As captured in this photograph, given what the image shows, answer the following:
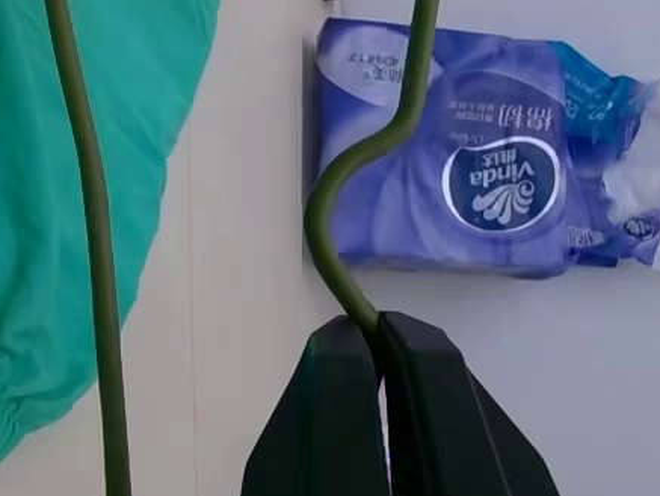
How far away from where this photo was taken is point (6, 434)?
0.630 feet

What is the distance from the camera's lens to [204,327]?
14.57 inches

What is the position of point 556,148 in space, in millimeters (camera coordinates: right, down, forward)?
(218, -95, 586)

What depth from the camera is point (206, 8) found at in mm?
346

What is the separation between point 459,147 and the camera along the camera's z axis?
1.896 feet

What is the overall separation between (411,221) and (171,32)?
0.312m

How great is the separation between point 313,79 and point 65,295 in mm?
444

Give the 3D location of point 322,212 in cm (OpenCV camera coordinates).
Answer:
(-0.1, -0.6, 9.9)

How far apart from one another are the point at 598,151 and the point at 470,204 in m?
0.148

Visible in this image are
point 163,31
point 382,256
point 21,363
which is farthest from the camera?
point 382,256

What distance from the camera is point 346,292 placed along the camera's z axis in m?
0.093

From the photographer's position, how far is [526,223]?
22.76 inches

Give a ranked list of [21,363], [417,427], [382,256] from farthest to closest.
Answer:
[382,256], [21,363], [417,427]

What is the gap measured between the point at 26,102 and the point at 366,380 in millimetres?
199

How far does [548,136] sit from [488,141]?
2.35 inches

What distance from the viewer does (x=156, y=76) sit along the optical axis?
30.1 cm

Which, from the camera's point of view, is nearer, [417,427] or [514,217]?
[417,427]

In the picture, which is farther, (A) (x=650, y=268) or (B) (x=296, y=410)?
(A) (x=650, y=268)

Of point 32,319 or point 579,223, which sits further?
point 579,223

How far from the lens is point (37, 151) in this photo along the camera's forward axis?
21.9 cm

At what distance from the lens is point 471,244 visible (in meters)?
0.573

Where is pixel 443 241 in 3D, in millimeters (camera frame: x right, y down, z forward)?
(106, -6, 567)

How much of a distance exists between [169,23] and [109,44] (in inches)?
1.72
